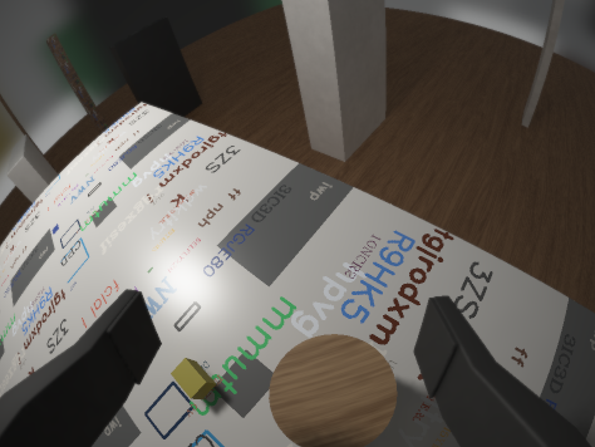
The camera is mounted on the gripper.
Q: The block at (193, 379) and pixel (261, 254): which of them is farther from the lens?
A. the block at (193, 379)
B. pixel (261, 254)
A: B
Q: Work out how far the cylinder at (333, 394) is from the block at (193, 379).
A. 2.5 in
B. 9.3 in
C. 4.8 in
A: C
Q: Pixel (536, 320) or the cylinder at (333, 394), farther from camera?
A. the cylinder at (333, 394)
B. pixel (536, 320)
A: B
